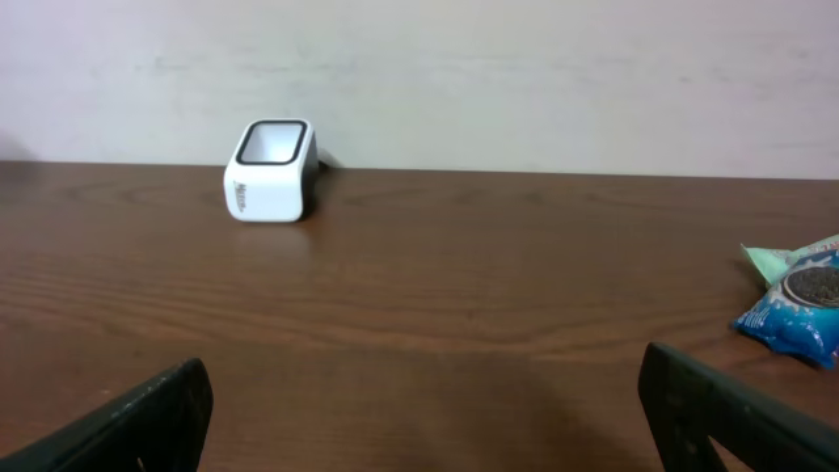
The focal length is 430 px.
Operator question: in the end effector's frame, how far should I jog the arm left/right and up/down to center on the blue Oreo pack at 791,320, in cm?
Right: 27.5 cm; down: 11.6 cm
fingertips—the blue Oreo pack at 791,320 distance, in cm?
35.2 cm
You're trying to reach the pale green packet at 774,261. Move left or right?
Right
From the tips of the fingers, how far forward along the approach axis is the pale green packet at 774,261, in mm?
260 mm
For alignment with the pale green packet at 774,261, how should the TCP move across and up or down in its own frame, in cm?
Right: 31.6 cm; down: 10.6 cm
